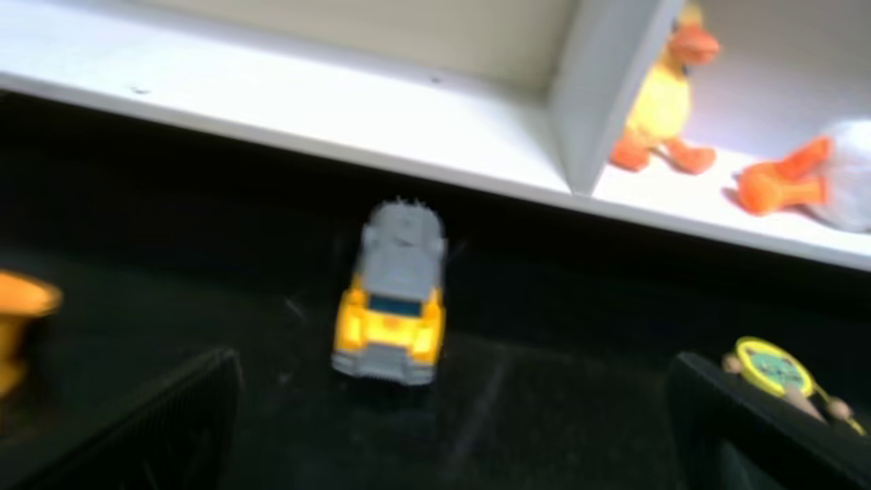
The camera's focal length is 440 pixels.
1. A horizontal scan of the image sees the probable toy @ (391, 312) before the plush duck @ (660, 109). At which edge, right or left, does the scan finish?
Right.
2. Trimming the image from the top edge downward, which of the probable toy @ (391, 312) or the plush duck @ (660, 109) stays visible longer?
The probable toy.
3. If the robot visits the orange toy @ (29, 294) first and then the plush duck @ (660, 109), which way does it travel between them, left or right?
Right.
4. Which way should I push the orange toy @ (29, 294) to get it closer to the probable toy @ (391, 312): right or left, from the camera's view?
Right.
5. Suppose the image is rotated 180 degrees. Which of the plush duck @ (660, 109) or the orange toy @ (29, 294) would end up nearer the top edge?
The orange toy.
